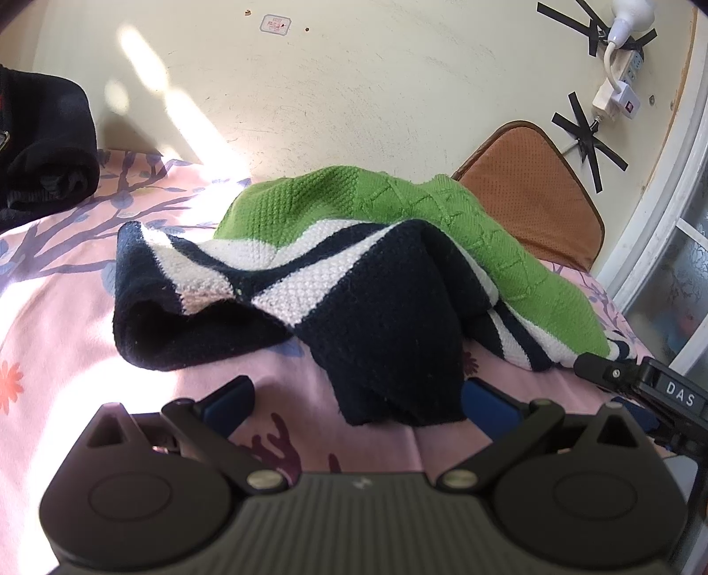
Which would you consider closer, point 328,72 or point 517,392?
point 517,392

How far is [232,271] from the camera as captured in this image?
0.462 ft

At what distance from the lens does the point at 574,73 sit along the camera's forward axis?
0.338m

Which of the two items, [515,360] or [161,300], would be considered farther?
[515,360]

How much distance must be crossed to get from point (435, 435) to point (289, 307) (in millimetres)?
103

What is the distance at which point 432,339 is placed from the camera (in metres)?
0.140

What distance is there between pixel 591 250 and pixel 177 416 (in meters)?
0.710

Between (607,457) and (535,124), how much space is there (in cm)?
49.4

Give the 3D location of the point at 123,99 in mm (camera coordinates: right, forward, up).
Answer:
(-310, 280, 266)

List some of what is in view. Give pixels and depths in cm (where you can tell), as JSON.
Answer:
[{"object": "pink floral bedsheet", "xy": [67, 310]}, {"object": "knitted sweater", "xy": [354, 274], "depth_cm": 12.7}, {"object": "power strip", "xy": [620, 75]}]

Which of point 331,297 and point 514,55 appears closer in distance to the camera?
point 331,297

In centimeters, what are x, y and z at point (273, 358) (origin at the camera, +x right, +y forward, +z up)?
(-4.8, 17.3, -2.9)

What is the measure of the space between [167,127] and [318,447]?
1.362 ft

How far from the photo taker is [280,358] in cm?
17.5

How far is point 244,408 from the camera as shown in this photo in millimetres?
128

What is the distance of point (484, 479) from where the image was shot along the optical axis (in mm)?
60

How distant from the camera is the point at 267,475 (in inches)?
2.47

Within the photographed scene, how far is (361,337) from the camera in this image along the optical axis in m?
0.130
